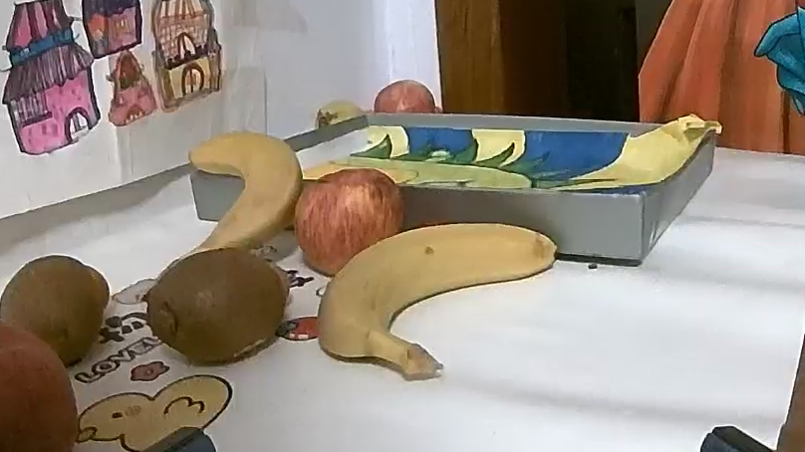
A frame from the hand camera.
The kiwi @ column 213, row 308 is roughly 5.7 centimetres across.
The distance from the red apple @ column 352, row 209 to the kiwi @ column 213, row 308 is 11.0 centimetres.
